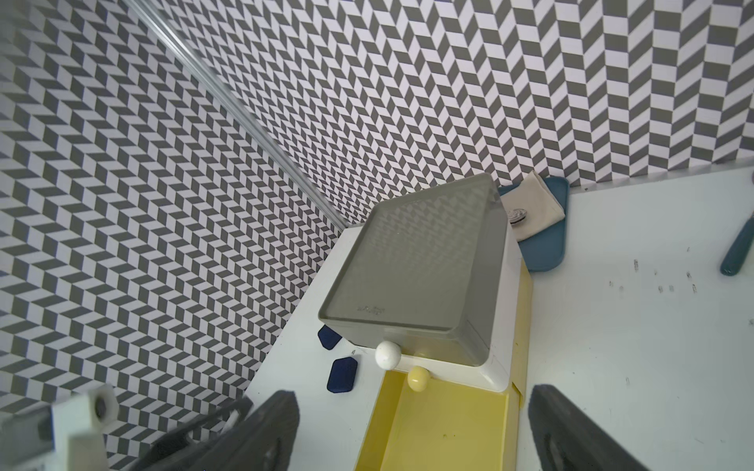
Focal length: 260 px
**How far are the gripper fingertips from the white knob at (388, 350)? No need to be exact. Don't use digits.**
Nineteen centimetres.

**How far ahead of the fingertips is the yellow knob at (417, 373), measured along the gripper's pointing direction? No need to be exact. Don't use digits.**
Sixteen centimetres.

